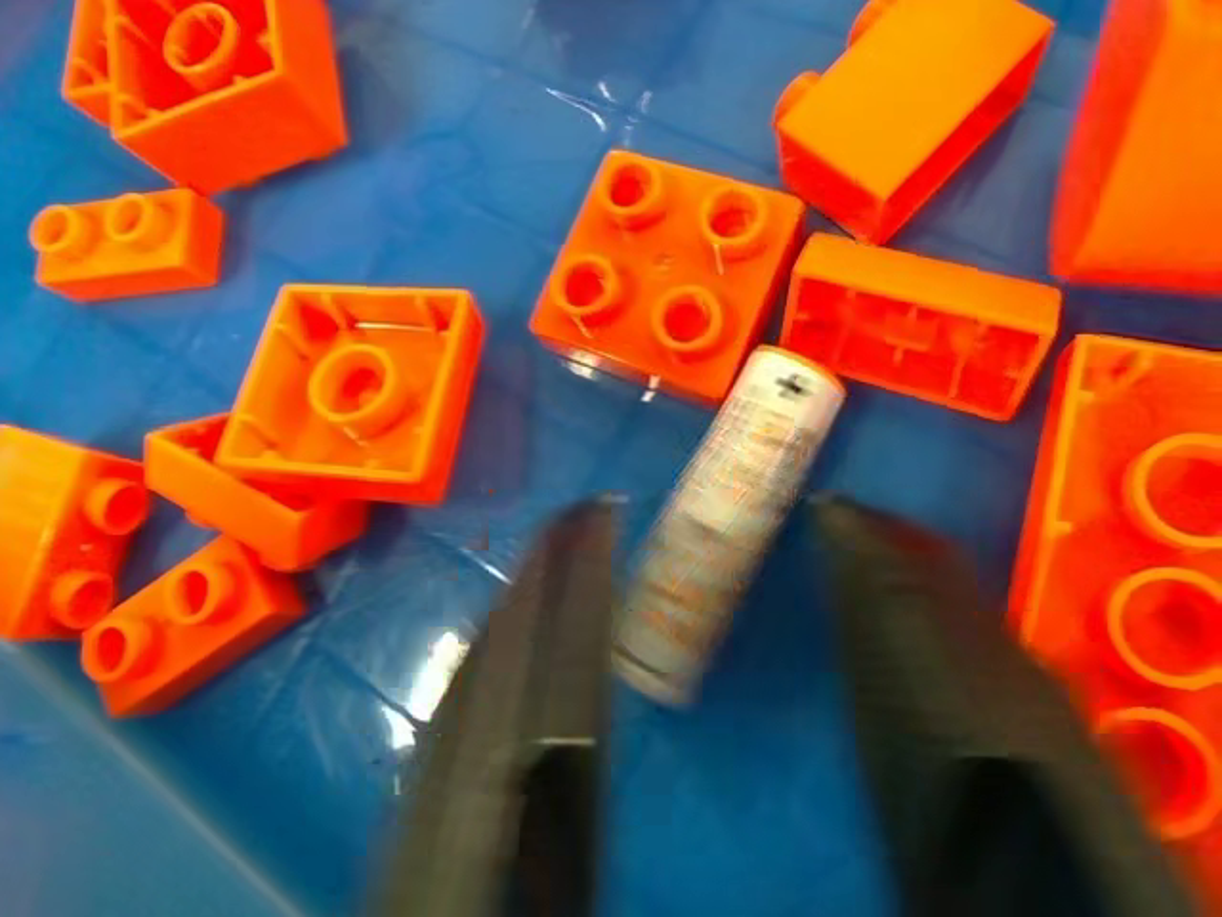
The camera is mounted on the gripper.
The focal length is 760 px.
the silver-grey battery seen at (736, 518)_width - 0.6 inches
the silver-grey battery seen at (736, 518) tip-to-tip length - 1.9 inches
